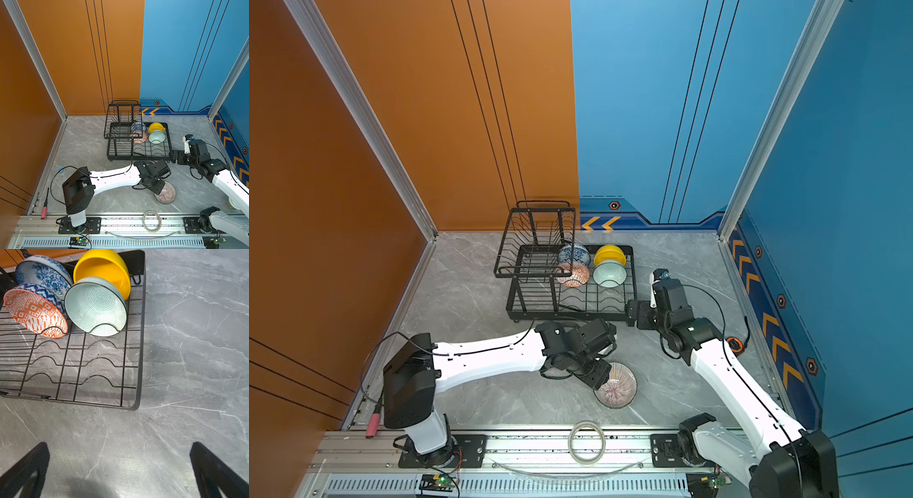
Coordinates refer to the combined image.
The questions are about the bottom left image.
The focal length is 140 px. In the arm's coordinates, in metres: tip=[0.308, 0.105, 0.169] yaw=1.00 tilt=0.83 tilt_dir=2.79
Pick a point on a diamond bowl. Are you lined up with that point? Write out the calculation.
Diamond bowl: at (35, 311)
Spot straight below the gripper: (141, 432)
Offset right in the image ≈ -0.224 m
Offset up in the image ≈ 0.241 m
Image right, in the arm's axes = (cos(yaw), sin(yaw)) = (cos(1.00), sin(1.00)) = (0.540, 0.841)
Image up, in the arm's axes = (-sin(yaw), cos(yaw)) = (-0.841, 0.540)
Move = offset right × image right + offset up × image up = -0.224 × (0.540, 0.841) + 0.241 × (-0.841, 0.540) = (-0.324, -0.058) m
Target = tip + move = (0.308, 0.105) + (-0.324, -0.058) = (-0.016, 0.047) m
Distance to move = √((-0.324)² + (-0.058)²) = 0.329 m
Lined up (within 0.02 m)? 0.329 ≥ 0.02, so no
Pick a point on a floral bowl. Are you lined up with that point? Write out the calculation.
Floral bowl: at (48, 273)
Spot straight below the gripper: (141, 432)
Offset right in the image ≈ -0.189 m
Offset up in the image ≈ 0.321 m
Image right, in the arm's axes = (cos(yaw), sin(yaw)) = (cos(1.00), sin(1.00)) = (0.540, 0.841)
Image up, in the arm's axes = (-sin(yaw), cos(yaw)) = (-0.841, 0.540)
Move = offset right × image right + offset up × image up = -0.189 × (0.540, 0.841) + 0.321 × (-0.841, 0.540) = (-0.372, 0.014) m
Target = tip + move = (0.308, 0.105) + (-0.372, 0.014) = (-0.064, 0.119) m
Distance to move = √((-0.372)² + 0.014²) = 0.372 m
Lined up (within 0.02 m)? 0.372 ≥ 0.02, so no
